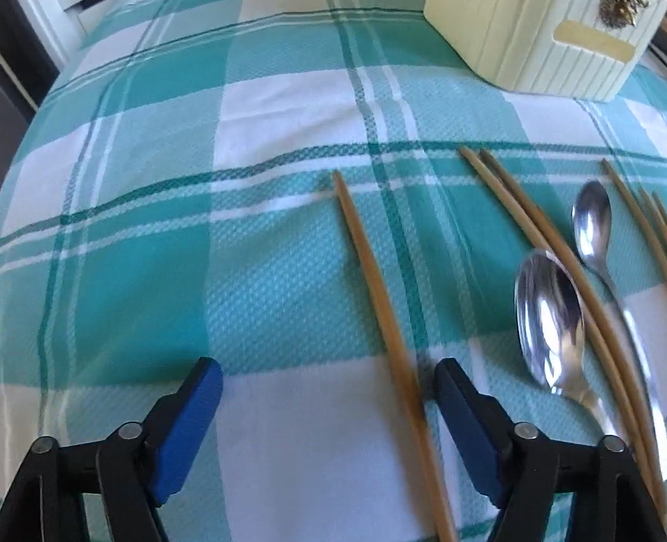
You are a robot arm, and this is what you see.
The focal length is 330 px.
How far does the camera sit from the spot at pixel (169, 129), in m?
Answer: 0.16 metres
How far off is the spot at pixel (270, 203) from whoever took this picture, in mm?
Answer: 143 millimetres
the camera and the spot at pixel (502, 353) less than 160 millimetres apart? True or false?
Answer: true
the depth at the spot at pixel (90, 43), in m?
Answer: 0.24 metres
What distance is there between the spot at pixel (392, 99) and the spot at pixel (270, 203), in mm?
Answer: 94 millimetres
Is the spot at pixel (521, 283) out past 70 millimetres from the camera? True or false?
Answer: true
